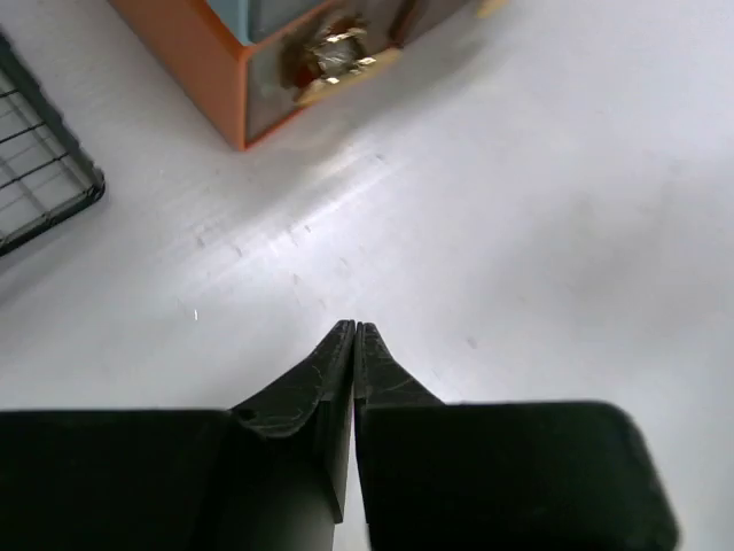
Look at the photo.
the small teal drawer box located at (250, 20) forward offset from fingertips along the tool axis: 2.4 cm
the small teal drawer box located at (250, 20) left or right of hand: left
